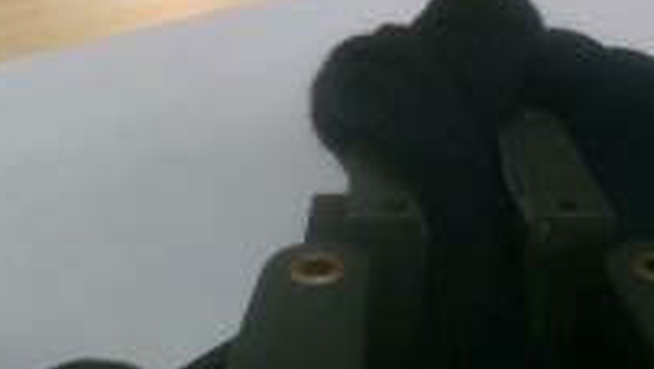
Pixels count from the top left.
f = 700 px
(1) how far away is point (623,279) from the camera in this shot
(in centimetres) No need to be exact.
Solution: 7
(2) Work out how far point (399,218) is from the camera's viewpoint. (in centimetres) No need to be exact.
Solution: 8
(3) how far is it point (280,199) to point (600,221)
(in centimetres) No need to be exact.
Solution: 17
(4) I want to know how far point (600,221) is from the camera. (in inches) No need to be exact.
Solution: 3
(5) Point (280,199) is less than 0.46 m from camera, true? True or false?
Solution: true
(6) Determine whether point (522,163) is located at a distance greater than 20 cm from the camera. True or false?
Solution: false
